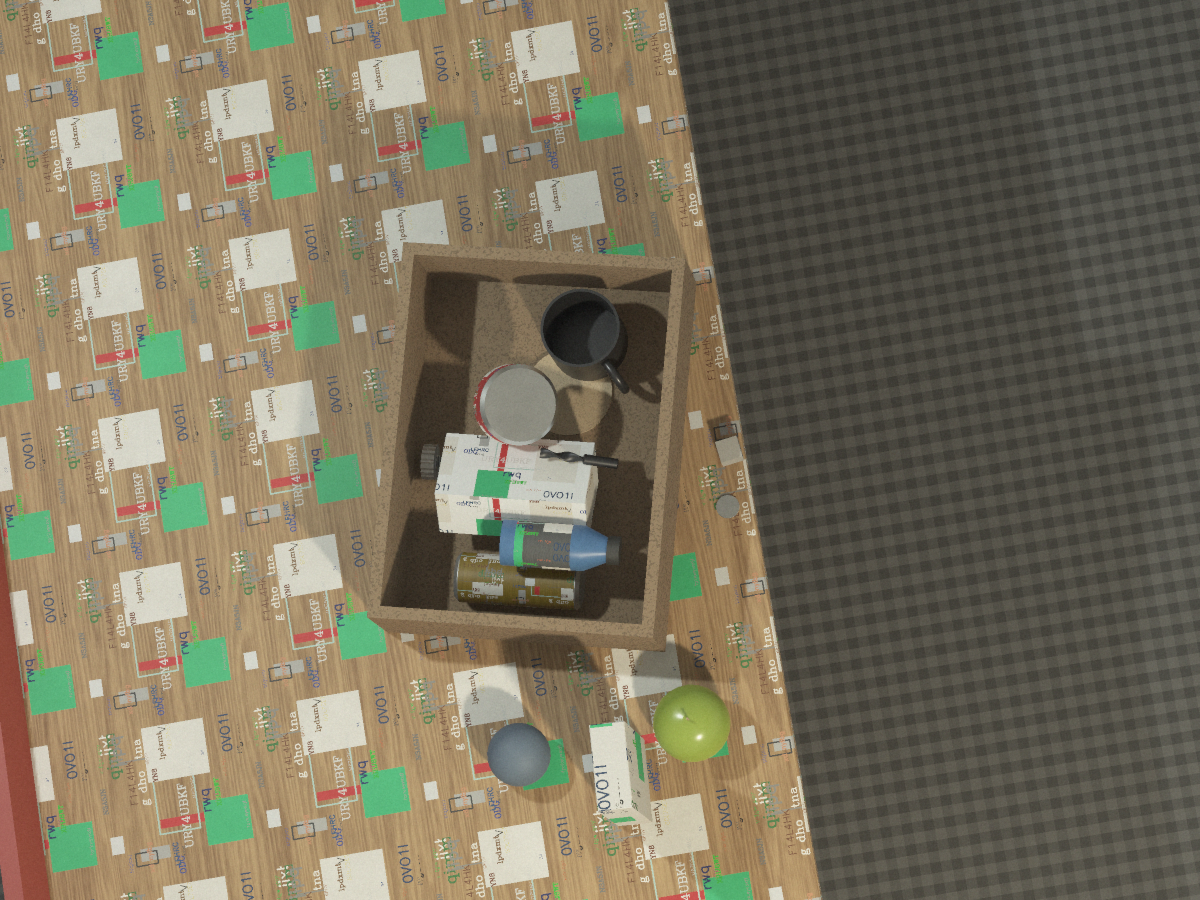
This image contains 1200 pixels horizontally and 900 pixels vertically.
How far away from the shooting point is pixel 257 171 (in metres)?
4.342

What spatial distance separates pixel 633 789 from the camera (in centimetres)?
401.3

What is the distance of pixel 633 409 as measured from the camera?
424.2 centimetres

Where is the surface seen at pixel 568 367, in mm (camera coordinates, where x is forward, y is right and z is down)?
(4187, -33, -87)

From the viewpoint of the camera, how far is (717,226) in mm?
4908

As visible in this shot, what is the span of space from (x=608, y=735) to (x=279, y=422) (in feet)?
1.829

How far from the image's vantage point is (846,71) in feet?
16.148

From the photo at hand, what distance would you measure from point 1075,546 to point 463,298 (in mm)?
920

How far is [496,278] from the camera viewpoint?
167.91 inches

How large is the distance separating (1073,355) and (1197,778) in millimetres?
534

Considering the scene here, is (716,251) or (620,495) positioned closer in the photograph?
(620,495)

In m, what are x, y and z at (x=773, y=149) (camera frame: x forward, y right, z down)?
(4.916, 0.215, -0.372)

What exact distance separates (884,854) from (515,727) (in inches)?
30.08

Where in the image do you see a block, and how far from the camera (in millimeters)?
(729, 451), 4200 millimeters

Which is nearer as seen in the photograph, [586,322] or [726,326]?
[586,322]

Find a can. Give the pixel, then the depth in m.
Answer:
[515, 404], 4.134 m

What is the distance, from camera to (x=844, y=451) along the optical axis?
190.52 inches

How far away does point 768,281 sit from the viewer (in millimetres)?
4888
